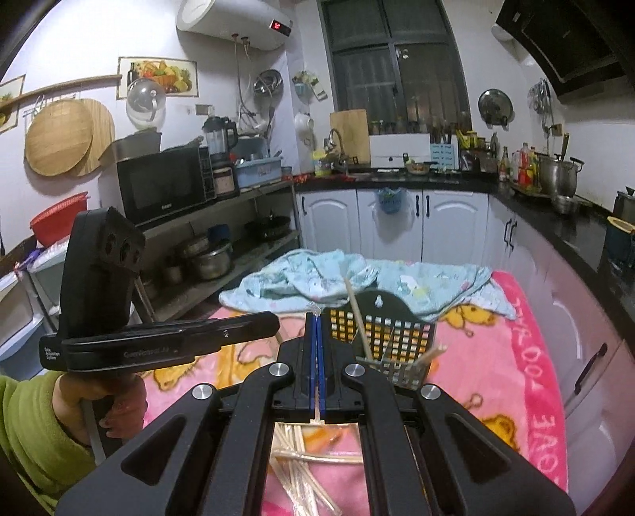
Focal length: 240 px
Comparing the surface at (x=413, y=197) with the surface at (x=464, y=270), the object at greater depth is the surface at (x=413, y=197).
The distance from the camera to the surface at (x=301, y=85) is 1.64 metres.
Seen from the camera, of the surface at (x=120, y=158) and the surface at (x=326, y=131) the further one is the surface at (x=326, y=131).
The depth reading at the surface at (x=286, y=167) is 1.65 metres.
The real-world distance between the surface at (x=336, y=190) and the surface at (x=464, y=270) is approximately 1.06 metres.
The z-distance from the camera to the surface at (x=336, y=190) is 1.52 metres.
